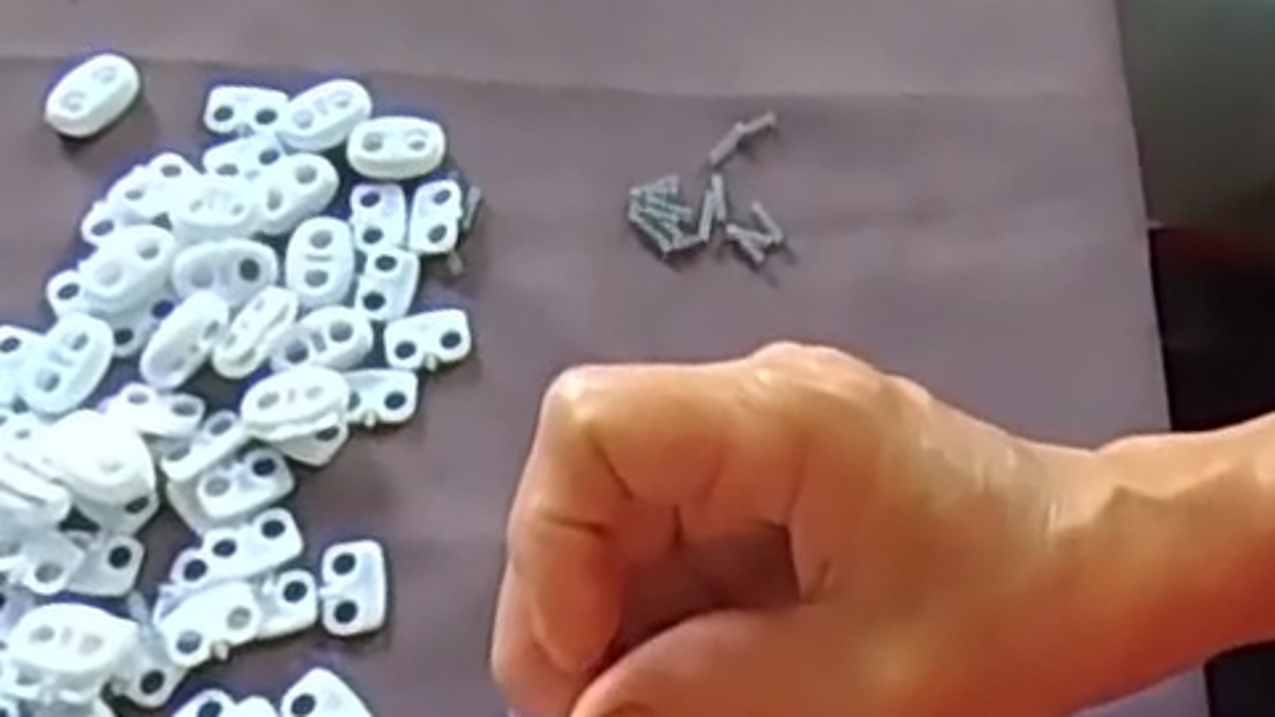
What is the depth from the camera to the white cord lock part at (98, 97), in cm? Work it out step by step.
Opposite edges: (46, 125), (135, 66)
Real size parallel to the image plane: about 2.5 cm
Apparent size = sqrt((135 - 46)^2 + (125 - 66)^2) = 107 px
Focal length: about 1730 px
Depth = focal length * real size / apparent size = 1730 * 2.5 / 107 = 40.4 cm
